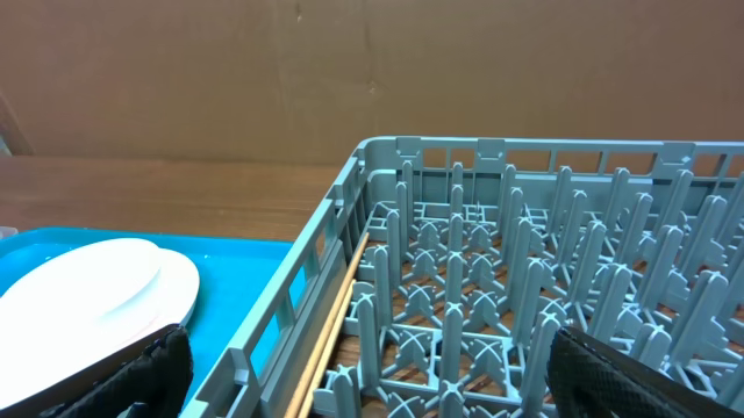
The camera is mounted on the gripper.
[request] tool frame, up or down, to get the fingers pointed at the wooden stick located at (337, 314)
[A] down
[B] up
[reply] [A]
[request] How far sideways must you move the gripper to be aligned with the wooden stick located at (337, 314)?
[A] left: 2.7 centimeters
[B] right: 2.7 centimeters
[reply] [A]
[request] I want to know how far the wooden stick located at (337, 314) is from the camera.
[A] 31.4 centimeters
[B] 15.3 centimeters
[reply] [A]
